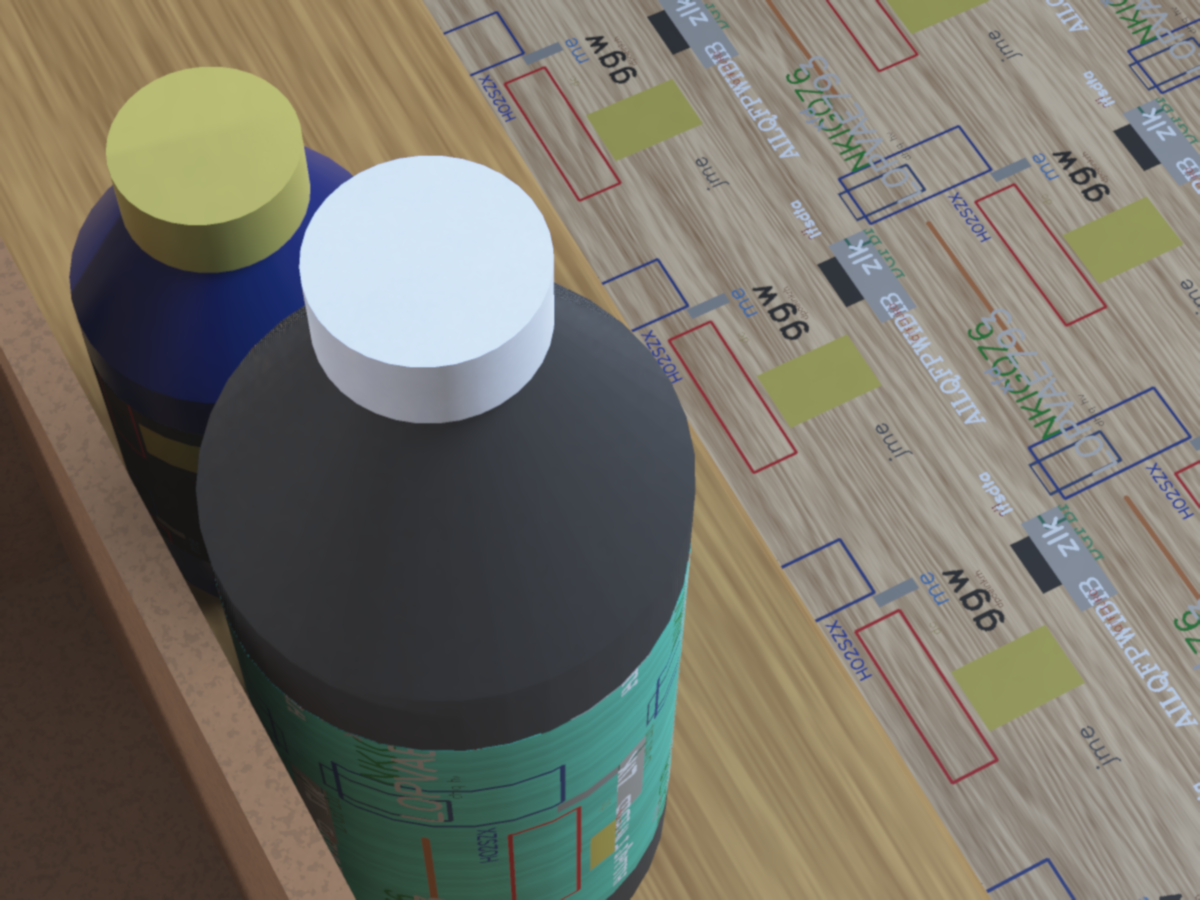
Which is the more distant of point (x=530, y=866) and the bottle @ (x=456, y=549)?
Point (x=530, y=866)
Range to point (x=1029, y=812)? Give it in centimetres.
115.9 centimeters
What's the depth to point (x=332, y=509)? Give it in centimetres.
30.7 centimeters
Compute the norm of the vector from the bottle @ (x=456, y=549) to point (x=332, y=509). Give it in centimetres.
1.7 centimeters
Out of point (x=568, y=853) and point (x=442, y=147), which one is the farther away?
Point (x=442, y=147)
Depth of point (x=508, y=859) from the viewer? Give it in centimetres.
37.2 centimeters
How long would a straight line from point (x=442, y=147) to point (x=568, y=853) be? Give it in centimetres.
18.1 centimeters
